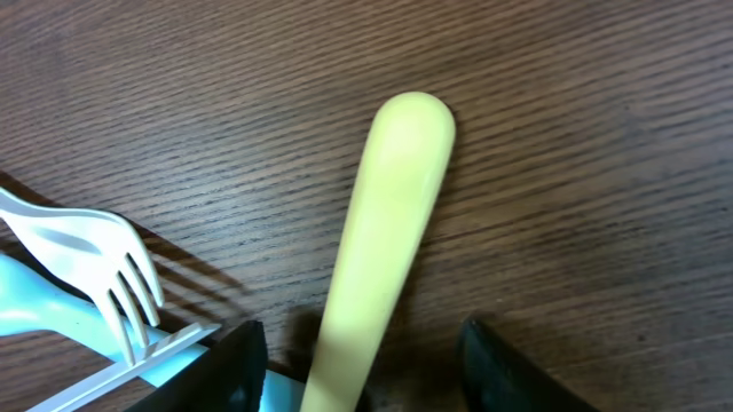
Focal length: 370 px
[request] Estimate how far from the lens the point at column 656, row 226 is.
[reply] 3.7 in
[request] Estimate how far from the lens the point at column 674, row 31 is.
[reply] 3.7 in
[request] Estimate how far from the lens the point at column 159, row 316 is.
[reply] 4.5 in
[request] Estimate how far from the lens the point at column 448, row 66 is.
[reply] 4.1 in
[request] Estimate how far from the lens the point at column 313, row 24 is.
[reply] 4.4 in
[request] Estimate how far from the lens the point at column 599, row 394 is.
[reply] 3.7 in
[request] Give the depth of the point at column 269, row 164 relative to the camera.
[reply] 4.4 in
